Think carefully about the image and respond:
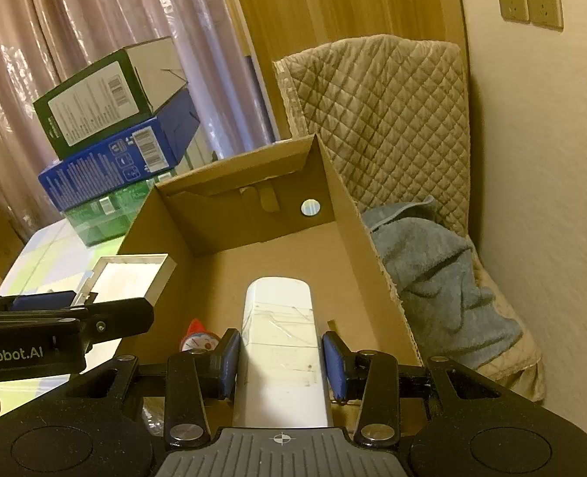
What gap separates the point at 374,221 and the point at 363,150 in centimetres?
15.6

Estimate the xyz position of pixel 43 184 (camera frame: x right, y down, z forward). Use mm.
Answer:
(-467, -110, 477)

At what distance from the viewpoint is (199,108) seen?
54.90 inches

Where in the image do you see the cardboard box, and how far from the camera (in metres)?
(239,229), 0.431 metres

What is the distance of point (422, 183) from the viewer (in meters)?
0.720

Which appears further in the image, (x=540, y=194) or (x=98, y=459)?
(x=540, y=194)

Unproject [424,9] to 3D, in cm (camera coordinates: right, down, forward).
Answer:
(29.5, -51.7, 55.4)

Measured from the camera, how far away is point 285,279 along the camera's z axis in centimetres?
15.4

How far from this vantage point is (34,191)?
4.721 ft

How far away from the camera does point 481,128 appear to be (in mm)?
700

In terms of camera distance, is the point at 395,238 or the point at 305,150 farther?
the point at 395,238

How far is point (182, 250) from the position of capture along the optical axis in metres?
0.419

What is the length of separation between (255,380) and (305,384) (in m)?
0.019

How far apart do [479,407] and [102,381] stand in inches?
3.72

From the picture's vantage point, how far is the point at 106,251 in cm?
54.5

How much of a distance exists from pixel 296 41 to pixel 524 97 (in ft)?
1.592

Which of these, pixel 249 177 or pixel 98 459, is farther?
pixel 249 177

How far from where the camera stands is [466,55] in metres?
0.621

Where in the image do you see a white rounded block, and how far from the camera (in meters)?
(280, 342), 0.127 meters
